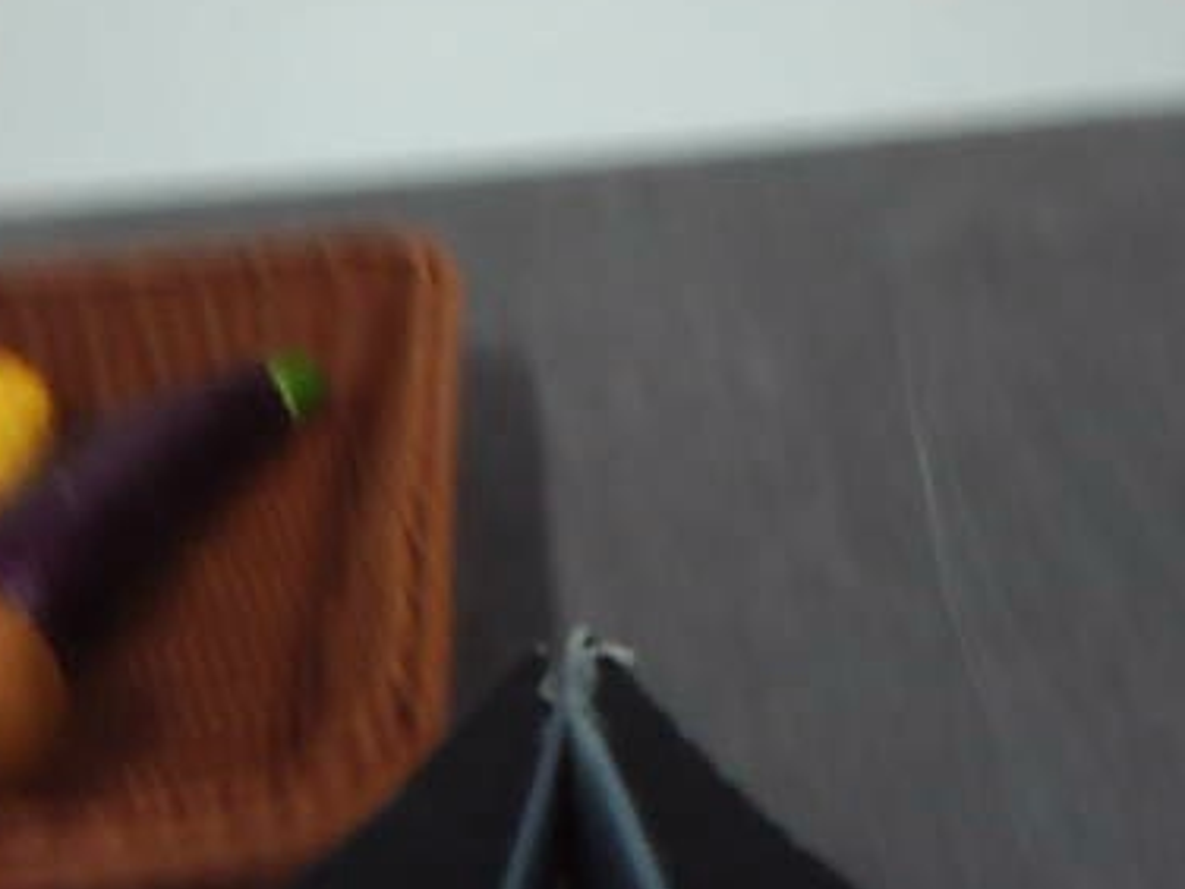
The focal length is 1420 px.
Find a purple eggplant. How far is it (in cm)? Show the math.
Location: (111, 502)
Opposite edges: (98, 428), (190, 519)
Size in pixels = √((190 − 98)² + (519 − 428)²) = 129 px
Actual size ≈ 3.4 cm
Distance = focal length × actual size / size in pixels = 1420 × 3.4 / 129 = 37.4 cm
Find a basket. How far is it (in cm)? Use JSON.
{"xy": [266, 695], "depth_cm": 34.3}
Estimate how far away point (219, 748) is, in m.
0.327
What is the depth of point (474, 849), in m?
0.090
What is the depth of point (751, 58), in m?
0.734
